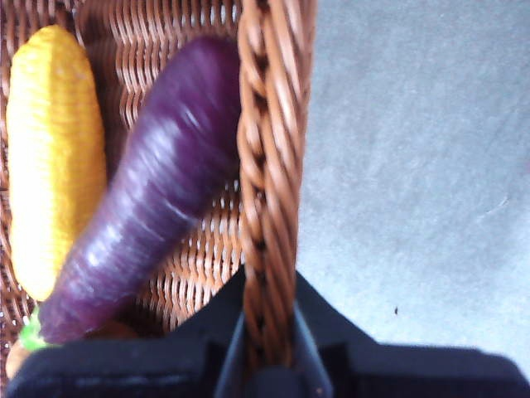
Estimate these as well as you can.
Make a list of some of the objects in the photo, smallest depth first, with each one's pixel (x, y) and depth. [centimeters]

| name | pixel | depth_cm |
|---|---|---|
| purple eggplant | [180, 151] | 12.6 |
| yellow corn cob | [56, 162] | 17.3 |

